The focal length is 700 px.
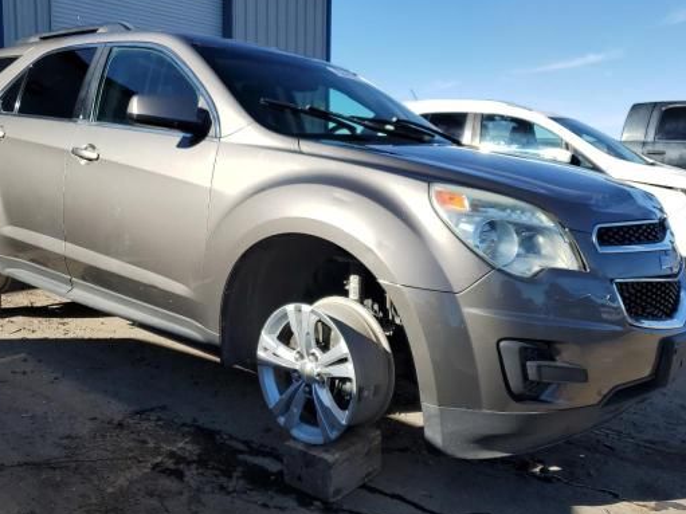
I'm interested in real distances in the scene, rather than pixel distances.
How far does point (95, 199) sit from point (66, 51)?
1118mm

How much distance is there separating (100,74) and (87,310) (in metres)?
1.99

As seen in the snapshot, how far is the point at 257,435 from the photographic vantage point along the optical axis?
10.3 feet

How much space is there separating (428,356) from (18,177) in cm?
275

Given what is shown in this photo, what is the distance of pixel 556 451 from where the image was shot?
3.23 meters

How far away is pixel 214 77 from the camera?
3.18 meters

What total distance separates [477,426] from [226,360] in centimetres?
115

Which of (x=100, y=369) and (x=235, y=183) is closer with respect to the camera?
(x=235, y=183)

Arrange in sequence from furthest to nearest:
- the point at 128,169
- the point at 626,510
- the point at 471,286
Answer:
the point at 128,169
the point at 626,510
the point at 471,286

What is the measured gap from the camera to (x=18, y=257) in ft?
13.2

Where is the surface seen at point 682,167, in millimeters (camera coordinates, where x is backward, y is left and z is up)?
(-9298, -4440, 1179)

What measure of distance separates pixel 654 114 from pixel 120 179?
820 centimetres

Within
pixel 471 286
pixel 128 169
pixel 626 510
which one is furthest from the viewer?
pixel 128 169

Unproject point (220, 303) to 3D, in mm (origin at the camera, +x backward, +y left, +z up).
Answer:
(-2947, 514, -197)

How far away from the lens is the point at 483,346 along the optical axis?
90.4 inches

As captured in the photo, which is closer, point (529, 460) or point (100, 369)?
point (529, 460)

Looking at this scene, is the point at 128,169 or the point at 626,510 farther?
the point at 128,169

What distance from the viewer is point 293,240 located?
110 inches

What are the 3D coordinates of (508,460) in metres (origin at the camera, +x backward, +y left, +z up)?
(-3.10, -0.72, -0.89)

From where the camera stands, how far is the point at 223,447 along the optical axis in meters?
3.00

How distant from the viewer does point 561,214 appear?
2.40 metres

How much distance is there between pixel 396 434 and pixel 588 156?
14.0 ft

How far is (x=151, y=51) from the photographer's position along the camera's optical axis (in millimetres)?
3490
